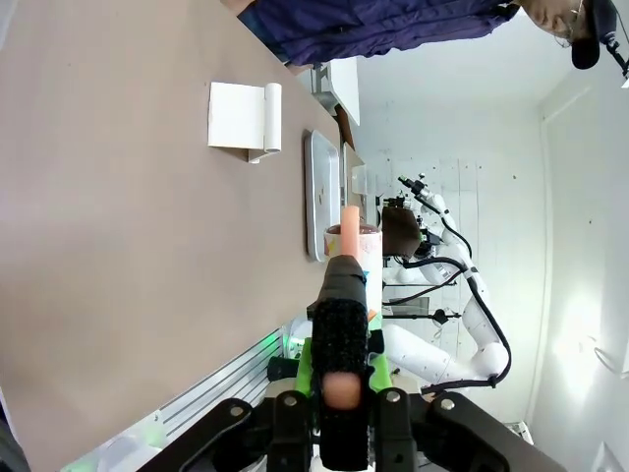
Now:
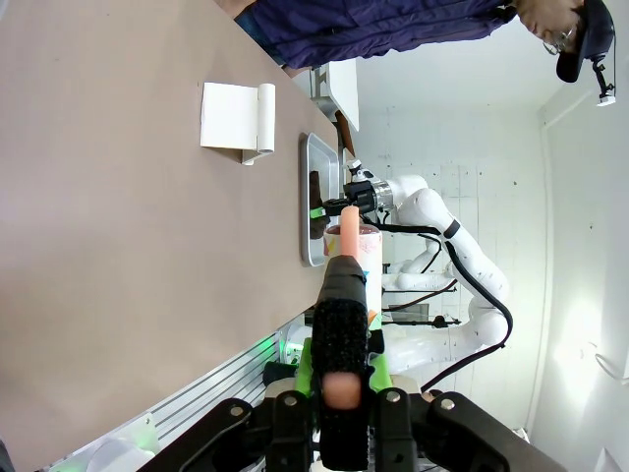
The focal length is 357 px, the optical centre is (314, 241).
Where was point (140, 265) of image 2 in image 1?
[152, 266]
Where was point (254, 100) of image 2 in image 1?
[260, 100]
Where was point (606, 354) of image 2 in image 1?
[606, 348]
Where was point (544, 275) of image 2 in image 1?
[544, 270]
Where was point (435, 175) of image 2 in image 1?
[435, 169]
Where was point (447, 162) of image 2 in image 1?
[447, 157]
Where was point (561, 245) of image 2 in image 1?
[560, 240]
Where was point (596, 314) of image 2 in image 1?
[595, 308]
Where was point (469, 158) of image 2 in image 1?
[468, 153]
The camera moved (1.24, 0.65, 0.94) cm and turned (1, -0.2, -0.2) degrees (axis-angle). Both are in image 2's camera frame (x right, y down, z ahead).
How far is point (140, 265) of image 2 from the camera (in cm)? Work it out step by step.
In image 1: (152, 266)
Lens distortion: too large to triangulate
Estimated depth ≈ 37.5 cm
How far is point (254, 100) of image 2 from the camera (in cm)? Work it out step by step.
In image 1: (260, 100)
Lens distortion: too large to triangulate
Estimated depth ≈ 51.8 cm
